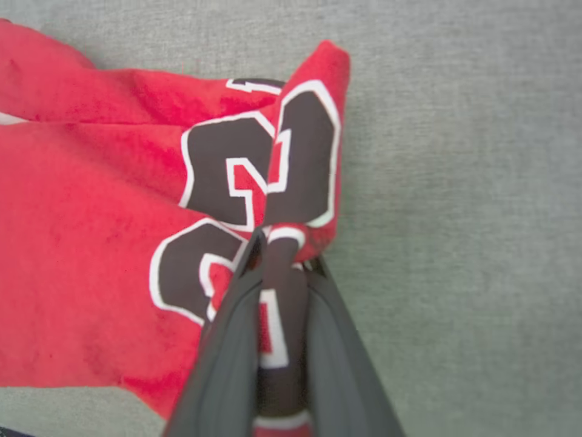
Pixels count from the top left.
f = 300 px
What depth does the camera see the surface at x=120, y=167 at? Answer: 4.9 inches.
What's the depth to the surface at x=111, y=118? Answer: Roughly 5.0 inches.
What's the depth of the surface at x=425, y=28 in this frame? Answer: Looks like 5.0 inches.
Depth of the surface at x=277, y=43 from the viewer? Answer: About 5.3 inches.
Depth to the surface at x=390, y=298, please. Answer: I'd say 5.1 inches.
